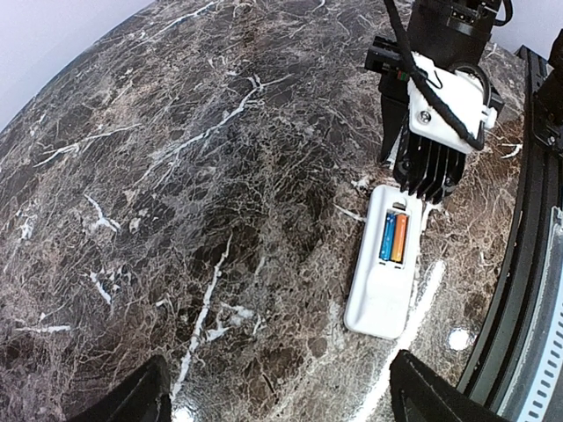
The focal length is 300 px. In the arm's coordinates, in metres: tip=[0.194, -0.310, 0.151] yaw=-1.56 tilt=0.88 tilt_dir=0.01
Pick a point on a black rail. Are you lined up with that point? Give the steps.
Black rail: at (528, 263)
Spot straight below the gripper: (282, 360)
Gap right in the image ~ 0.261 m
Gap up in the image ~ 0.060 m
Image right, in the arm's axes = (cos(yaw), sin(yaw)) = (cos(-1.56), sin(-1.56)) = (0.011, -1.000)
Image up, in the arm's axes = (-sin(yaw), cos(yaw)) = (1.000, 0.011)
Move = gap right * image right + gap up * image up = 0.261 * (0.011, -1.000) + 0.060 * (1.000, 0.011) = (0.063, -0.260) m
New position = tip + move = (0.194, -0.310) + (0.063, -0.260) = (0.257, -0.570) m
Length of the move = sqrt(0.063**2 + (-0.260)**2) = 0.268 m
Lined up (within 0.02 m)? 0.268 >= 0.02, so no
